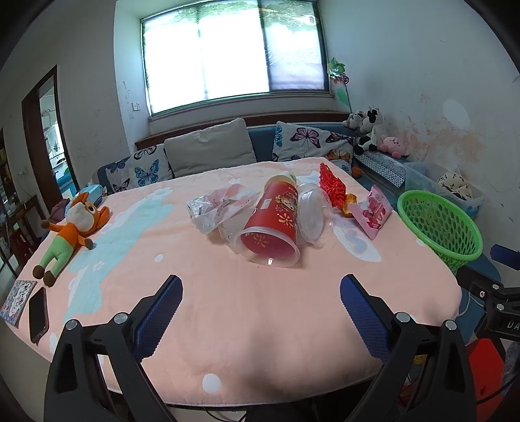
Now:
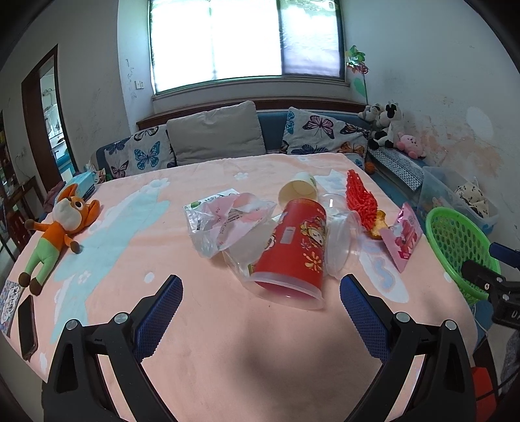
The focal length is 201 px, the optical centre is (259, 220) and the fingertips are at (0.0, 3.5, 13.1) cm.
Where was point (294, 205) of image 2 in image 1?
[272, 186]
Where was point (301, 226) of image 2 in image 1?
[275, 197]
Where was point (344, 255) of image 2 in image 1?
[319, 228]
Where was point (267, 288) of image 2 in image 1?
[255, 252]
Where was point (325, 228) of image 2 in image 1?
[296, 202]
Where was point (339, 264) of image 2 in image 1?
[315, 234]
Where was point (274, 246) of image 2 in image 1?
[255, 213]
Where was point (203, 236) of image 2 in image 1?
[203, 217]
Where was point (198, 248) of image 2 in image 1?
[200, 227]
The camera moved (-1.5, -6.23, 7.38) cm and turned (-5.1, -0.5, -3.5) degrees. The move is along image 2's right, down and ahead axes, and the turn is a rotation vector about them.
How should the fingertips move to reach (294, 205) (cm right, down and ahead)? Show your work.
Same point in image 1: (272, 186)
Lens distortion: small
Without the rotation = (272, 186) rotated by (5.1, 0.5, 3.5) degrees = (277, 168)
Shift in y = 168 - 205 = -37 px
Pixels from centre = 168 - 220 = -52 px
Depth = (focal length * move down - pixels from centre * move ahead) / shift = (201 * (-6.23) - (-52) * 7.38) / (-37) = (-1252.23 - (-383.76)) / (-37) = -868.47 / (-37) = 23.5 cm
Right of the camera = (x - centre x) * depth / focal length = (294 - 259) * 23.5 / 201 = 4.1 cm
Down from the camera = (y - centre y) * depth / focal length = (205 - 220) * 23.5 / 201 = -1.8 cm
Offset = (right, down, depth) - fingertips = (4.1, -1.8, 23.5) - (0.0, 3.5, 13.1) = (4.1, -5.3, 10.4) cm
Between the fingers? no
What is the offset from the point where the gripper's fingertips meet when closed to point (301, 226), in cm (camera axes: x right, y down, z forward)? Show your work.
Same point in image 1: (275, 197)
Lens distortion: small
Without the rotation = (275, 197) rotated by (5.1, 0.5, 3.5) degrees = (279, 180)
Shift in y = 180 - 226 = -46 px
Pixels from centre = 180 - 220 = -40 px
Depth = (focal length * move down - pixels from centre * move ahead) / shift = (201 * (-6.23) - (-40) * 7.38) / (-46) = (-1252.23 - (-295.2)) / (-46) = -957.03 / (-46) = 20.8 cm
Right of the camera = (x - centre x) * depth / focal length = (301 - 259) * 20.8 / 201 = 4.3 cm
Down from the camera = (y - centre y) * depth / focal length = (226 - 220) * 20.8 / 201 = 0.6 cm
Offset = (right, down, depth) - fingertips = (4.3, 0.6, 20.8) - (0.0, 3.5, 13.1) = (4.3, -2.9, 7.7) cm
Between the fingers? no
